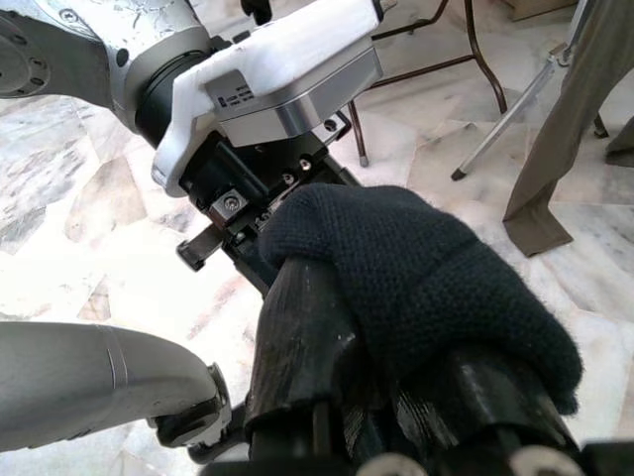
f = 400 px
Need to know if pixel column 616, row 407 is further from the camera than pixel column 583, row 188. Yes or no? No.
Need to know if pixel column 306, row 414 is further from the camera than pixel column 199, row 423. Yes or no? No.
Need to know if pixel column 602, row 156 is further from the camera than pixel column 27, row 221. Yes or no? No.
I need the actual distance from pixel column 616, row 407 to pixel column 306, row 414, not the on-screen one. 37.3 inches.
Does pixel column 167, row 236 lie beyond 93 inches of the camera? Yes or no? No.
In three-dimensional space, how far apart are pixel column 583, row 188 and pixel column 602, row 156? 5.3 inches.
